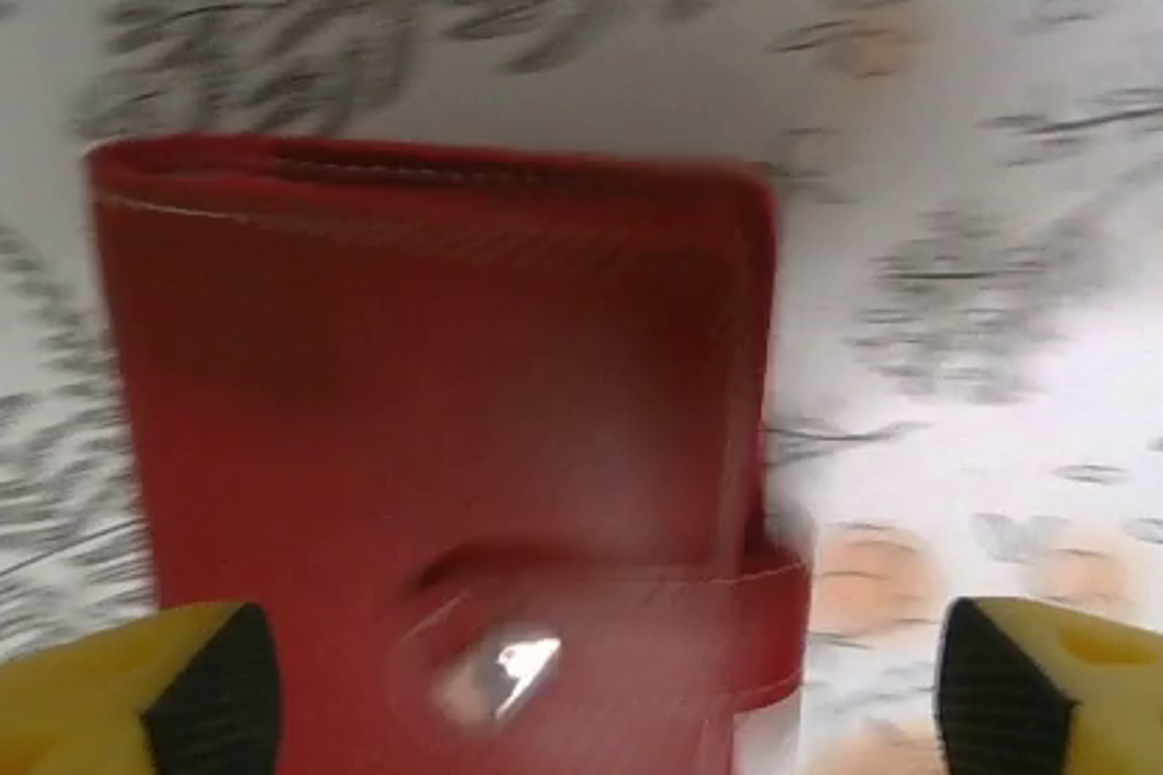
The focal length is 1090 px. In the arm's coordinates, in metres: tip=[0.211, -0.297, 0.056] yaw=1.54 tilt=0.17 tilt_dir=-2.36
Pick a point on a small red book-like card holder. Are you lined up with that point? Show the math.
Small red book-like card holder: pixel (439, 419)
Spot straight below the gripper: (633, 495)
Offset right in the image ~ -0.021 m
Offset up in the image ~ 0.008 m
Image right, in the arm's axes = (cos(yaw), sin(yaw)) = (cos(1.54), sin(1.54)) = (0.031, 1.000)
Image up, in the arm's axes = (-sin(yaw), cos(yaw)) = (-1.000, 0.031)
Move = offset right * image right + offset up * image up = -0.021 * (0.031, 1.000) + 0.008 * (-1.000, 0.031) = (-0.009, -0.021) m
Target = tip + move = (0.211, -0.297) + (-0.009, -0.021) = (0.202, -0.318) m
Length of the move = sqrt((-0.009)**2 + (-0.021)**2) = 0.023 m
Lined up (within 0.02 m)? 0.023 >= 0.02, so no
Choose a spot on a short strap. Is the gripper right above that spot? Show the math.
Short strap: pixel (634, 600)
Spot straight below the gripper: (633, 495)
Offset right in the image ~ -0.001 m
Offset up in the image ~ -0.014 m
Image right, in the arm's axes = (cos(yaw), sin(yaw)) = (cos(1.54), sin(1.54)) = (0.031, 1.000)
Image up, in the arm's axes = (-sin(yaw), cos(yaw)) = (-1.000, 0.031)
Move = offset right * image right + offset up * image up = -0.001 * (0.031, 1.000) + (-0.014) * (-1.000, 0.031) = (0.014, -0.001) m
Target = tip + move = (0.211, -0.297) + (0.014, -0.001) = (0.225, -0.298) m
Length of the move = sqrt(0.014**2 + (-0.001)**2) = 0.014 m
Lined up (within 0.02 m)? 0.014 < 0.02, so yes
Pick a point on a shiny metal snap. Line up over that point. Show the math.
Shiny metal snap: pixel (495, 670)
Spot straight below the gripper: (633, 495)
Offset right in the image ~ -0.016 m
Offset up in the image ~ -0.025 m
Image right, in the arm's axes = (cos(yaw), sin(yaw)) = (cos(1.54), sin(1.54)) = (0.031, 1.000)
Image up, in the arm's axes = (-sin(yaw), cos(yaw)) = (-1.000, 0.031)
Move = offset right * image right + offset up * image up = -0.016 * (0.031, 1.000) + (-0.025) * (-1.000, 0.031) = (0.025, -0.017) m
Target = tip + move = (0.211, -0.297) + (0.025, -0.017) = (0.236, -0.314) m
Length of the move = sqrt(0.025**2 + (-0.017)**2) = 0.030 m
Lined up already (within 0.02 m)? 0.030 >= 0.02, so no
